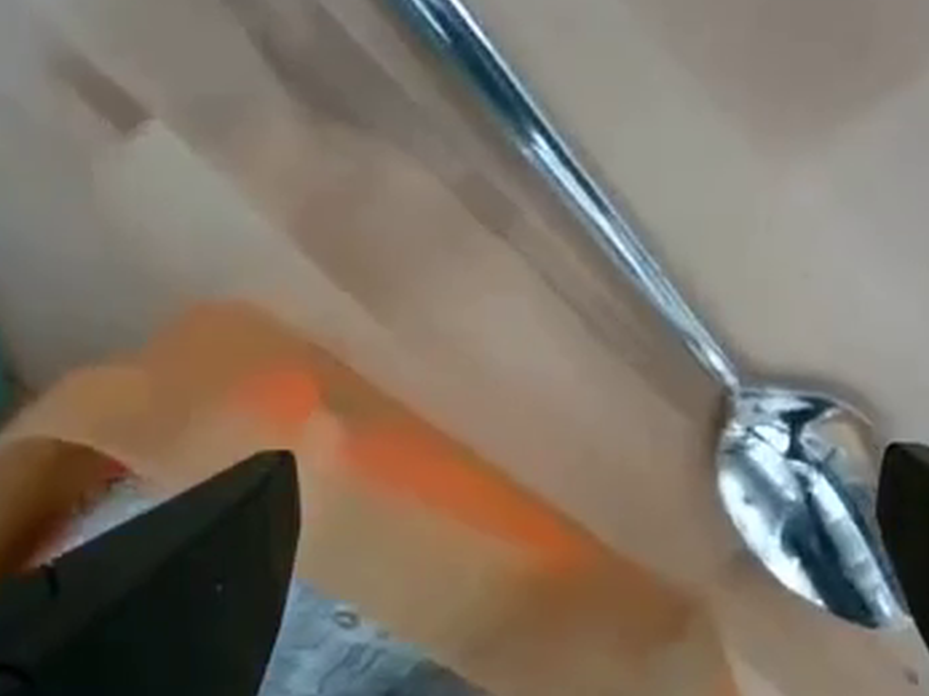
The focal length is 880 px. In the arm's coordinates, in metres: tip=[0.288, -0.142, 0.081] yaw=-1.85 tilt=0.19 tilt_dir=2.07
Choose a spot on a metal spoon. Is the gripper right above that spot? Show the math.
Metal spoon: at (560, 167)
Going straight down, the gripper lands at: (634, 244)
Gap right in the image ≈ -0.016 m
Gap up in the image ≈ 0.016 m
Image right, in the arm's axes = (cos(yaw), sin(yaw)) = (cos(-1.85), sin(-1.85)) = (-0.276, -0.961)
Image up, in the arm's axes = (-sin(yaw), cos(yaw)) = (0.961, -0.276)
Move = gap right · image right + gap up · image up = -0.016 · (-0.276, -0.961) + 0.016 · (0.961, -0.276) = (0.020, 0.011) m
Target = tip + move = (0.288, -0.142) + (0.020, 0.011) = (0.308, -0.131) m
Length of the move = √(0.020² + 0.011²) = 0.023 m
Lined up (within 0.02 m)? 0.023 ≥ 0.02, so no
